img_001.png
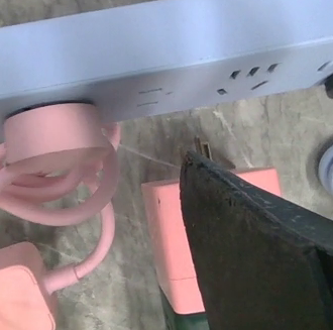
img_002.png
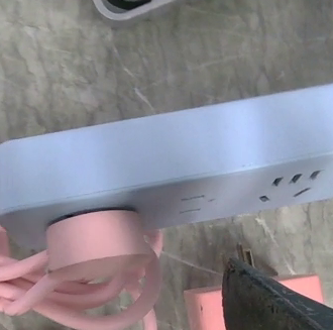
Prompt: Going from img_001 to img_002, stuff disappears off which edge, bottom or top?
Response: Bottom

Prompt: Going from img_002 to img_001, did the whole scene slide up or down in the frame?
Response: Up

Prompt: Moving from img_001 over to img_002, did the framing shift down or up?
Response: Up

